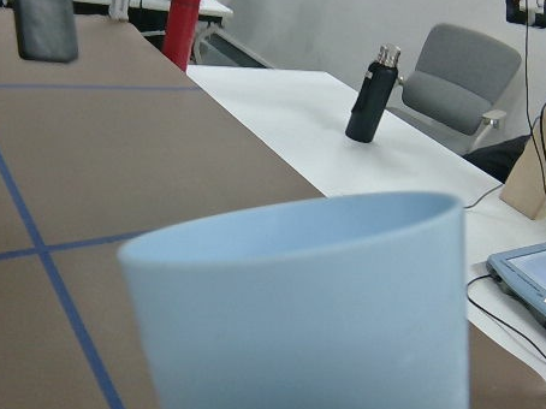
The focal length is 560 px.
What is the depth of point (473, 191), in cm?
123.8
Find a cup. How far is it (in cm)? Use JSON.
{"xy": [303, 325], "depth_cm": 10.9}
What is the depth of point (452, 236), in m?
0.12
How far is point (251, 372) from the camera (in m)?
0.11
